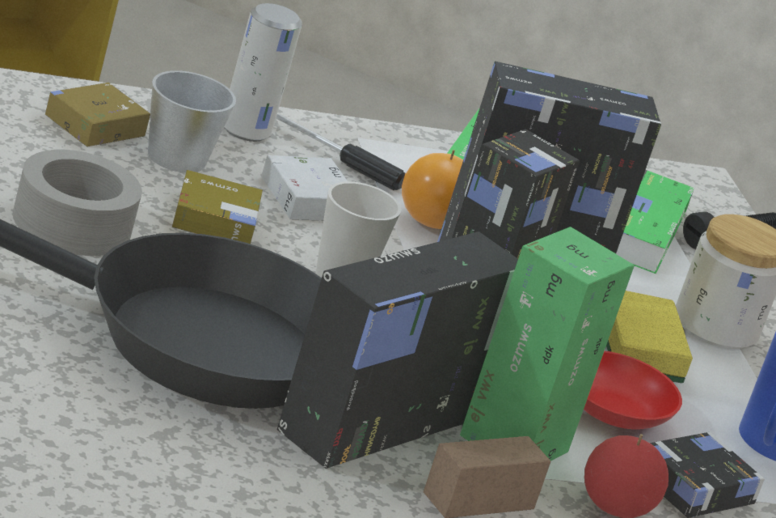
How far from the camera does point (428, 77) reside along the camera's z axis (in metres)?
5.29

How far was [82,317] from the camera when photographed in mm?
2446

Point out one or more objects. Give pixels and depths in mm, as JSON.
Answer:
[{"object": "box", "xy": [706, 475], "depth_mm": 2439}]

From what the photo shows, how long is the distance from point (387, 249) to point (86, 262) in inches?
14.98

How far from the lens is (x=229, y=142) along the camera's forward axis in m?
2.82

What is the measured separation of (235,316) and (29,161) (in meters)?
0.25

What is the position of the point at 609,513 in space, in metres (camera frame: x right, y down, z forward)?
(0.189, 0.217, 2.383)

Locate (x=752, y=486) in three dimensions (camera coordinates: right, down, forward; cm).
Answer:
(32.1, 20.0, 245.8)

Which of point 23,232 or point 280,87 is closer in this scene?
point 23,232

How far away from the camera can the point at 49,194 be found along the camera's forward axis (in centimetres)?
252.3

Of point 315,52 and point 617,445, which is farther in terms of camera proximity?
point 315,52

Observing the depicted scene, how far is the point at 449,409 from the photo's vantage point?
7.971 feet

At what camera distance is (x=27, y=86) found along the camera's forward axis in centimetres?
281.2

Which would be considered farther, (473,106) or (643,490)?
(473,106)

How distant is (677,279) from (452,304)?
536 mm

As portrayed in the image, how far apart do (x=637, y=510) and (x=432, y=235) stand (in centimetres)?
48.9

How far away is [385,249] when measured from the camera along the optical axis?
2712 millimetres

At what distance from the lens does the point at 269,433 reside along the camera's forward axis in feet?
7.75
